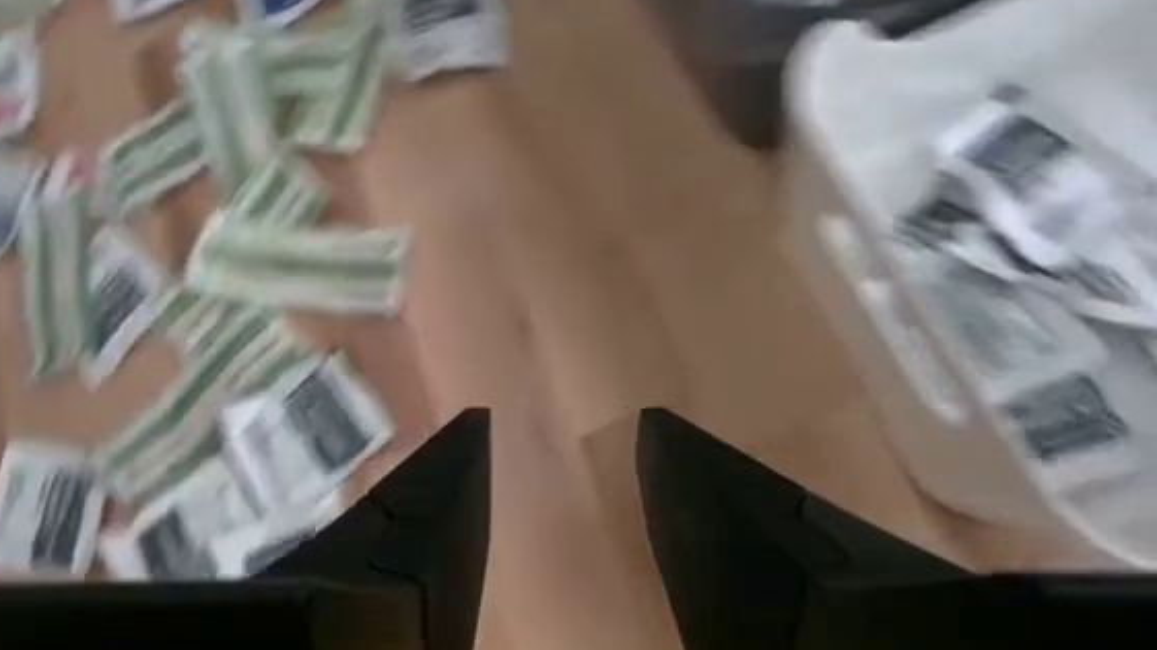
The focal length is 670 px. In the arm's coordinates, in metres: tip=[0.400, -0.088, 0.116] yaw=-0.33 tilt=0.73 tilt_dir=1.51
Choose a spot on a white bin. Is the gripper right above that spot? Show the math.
White bin: pixel (1059, 38)
Where the gripper would land: (627, 493)
Offset right in the image ≈ 0.144 m
Offset up in the image ≈ 0.135 m
Image right, in the arm's axes = (cos(yaw), sin(yaw)) = (cos(-0.33), sin(-0.33)) = (0.946, -0.324)
Image up, in the arm's axes = (-sin(yaw), cos(yaw)) = (0.324, 0.946)
Move = offset right × image right + offset up × image up = 0.144 × (0.946, -0.324) + 0.135 × (0.324, 0.946) = (0.180, 0.081) m
Target = tip + move = (0.400, -0.088) + (0.180, 0.081) = (0.580, -0.007) m
Length of the move = √(0.180² + 0.081²) = 0.197 m
Lined up (within 0.02 m)? 0.197 ≥ 0.02, so no
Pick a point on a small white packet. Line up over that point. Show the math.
Small white packet: pixel (46, 500)
Where the gripper would land: (627, 493)
Offset right in the image ≈ -0.223 m
Offset up in the image ≈ -0.001 m
Image right, in the arm's axes = (cos(yaw), sin(yaw)) = (cos(-0.33), sin(-0.33)) = (0.946, -0.324)
Image up, in the arm's axes = (-sin(yaw), cos(yaw)) = (0.324, 0.946)
Move = offset right × image right + offset up × image up = -0.223 × (0.946, -0.324) + (-0.001) × (0.324, 0.946) = (-0.211, 0.071) m
Target = tip + move = (0.400, -0.088) + (-0.211, 0.071) = (0.189, -0.017) m
Length of the move = √((-0.211)² + 0.071²) = 0.223 m
Lined up already (within 0.02 m)? 0.223 ≥ 0.02, so no
